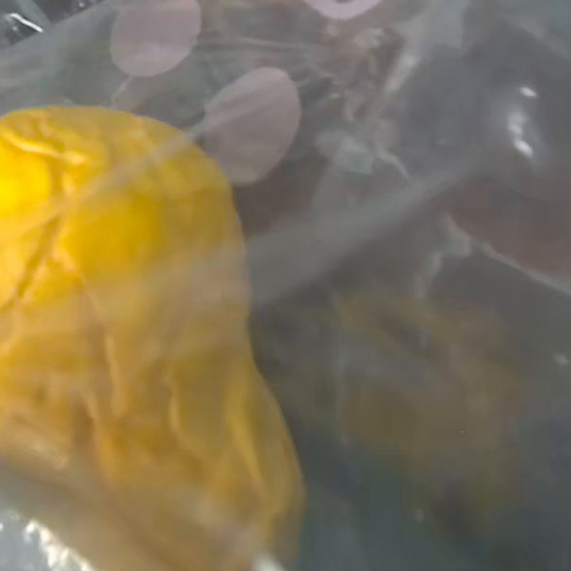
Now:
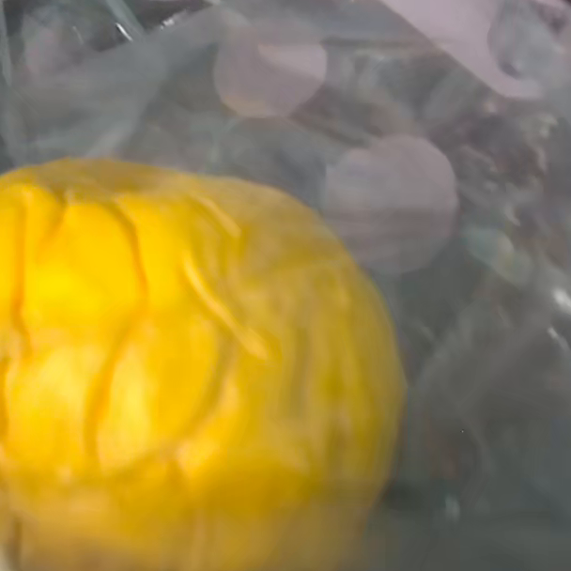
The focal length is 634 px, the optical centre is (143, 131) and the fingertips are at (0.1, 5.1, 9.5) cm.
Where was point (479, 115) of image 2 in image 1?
[322, 40]
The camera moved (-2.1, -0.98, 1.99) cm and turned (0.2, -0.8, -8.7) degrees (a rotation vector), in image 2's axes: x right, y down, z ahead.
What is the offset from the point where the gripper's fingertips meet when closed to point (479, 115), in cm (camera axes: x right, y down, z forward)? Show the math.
In image 1: (322, 40)
Lens distortion: small
Corrected for the turn = (322, 40) rotated by (-0.2, 0.8, 8.7) degrees = (343, 71)
Shift in x = 343 − 479 = -136 px
Pixels from centre = 343 − 143 = 200 px
Depth = (focal length × move right − pixels from centre × move ahead) ÷ shift = (634 × (-2.1) − 200 × 1.99) ÷ (-136) = (-1331.4 − 398) ÷ (-136) = -1729.4 ÷ (-136) = 12.7 cm
Right of the camera = (x − centre x) × depth ÷ focal length = (479 − 143) × 12.7 ÷ 634 = 6.7 cm
Down from the camera = (y − centre y) × depth ÷ focal length = (115 − 131) × 12.7 ÷ 634 = -0.3 cm
From the fingertips = (right, down, depth) − fingertips = (6.7, -0.3, 12.7) − (0.1, 5.1, 9.5) = (6.6, -5.4, 3.2) cm
Between the fingers? no
